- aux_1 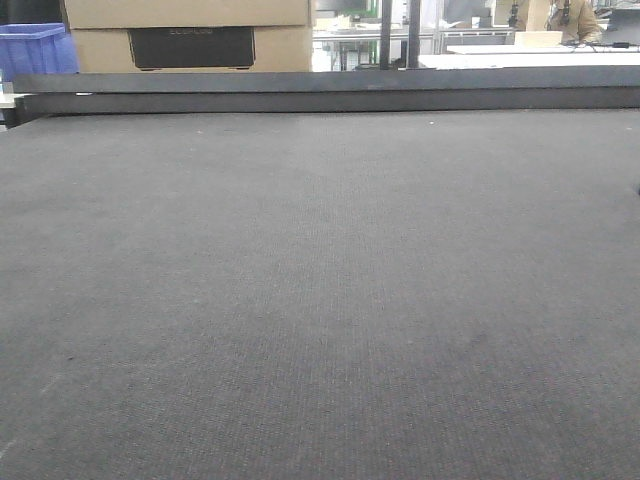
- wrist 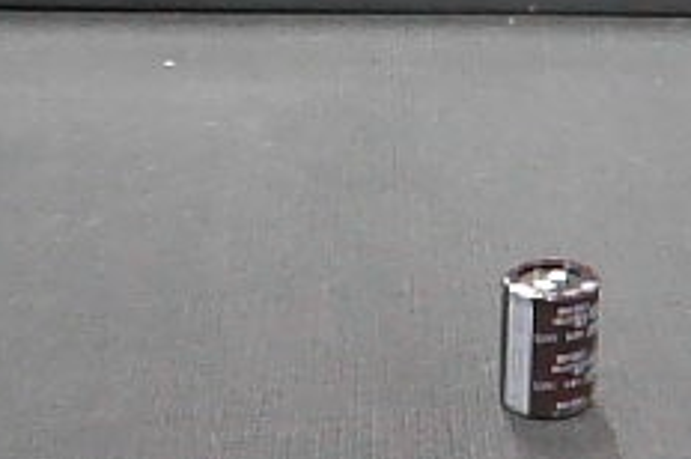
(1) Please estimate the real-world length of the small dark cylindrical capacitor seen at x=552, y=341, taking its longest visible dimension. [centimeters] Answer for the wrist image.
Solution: approx. 5.0 centimeters
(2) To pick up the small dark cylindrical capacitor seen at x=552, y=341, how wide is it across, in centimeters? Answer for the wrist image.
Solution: approx. 2.9 centimeters
